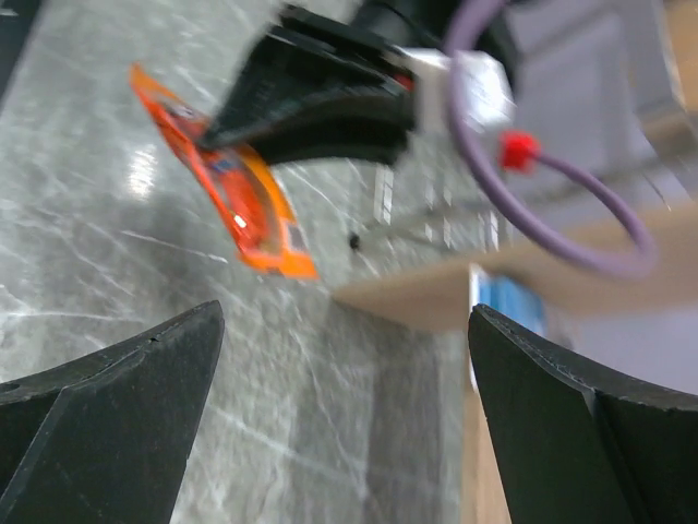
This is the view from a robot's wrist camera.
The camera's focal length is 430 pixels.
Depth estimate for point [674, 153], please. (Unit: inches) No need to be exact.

15 inches

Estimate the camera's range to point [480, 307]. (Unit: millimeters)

138 millimeters

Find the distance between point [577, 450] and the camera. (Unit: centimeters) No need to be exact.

7 centimeters

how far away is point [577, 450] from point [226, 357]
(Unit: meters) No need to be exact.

0.40 meters

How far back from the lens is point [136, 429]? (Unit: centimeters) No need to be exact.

9 centimeters

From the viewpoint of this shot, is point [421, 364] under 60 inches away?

yes

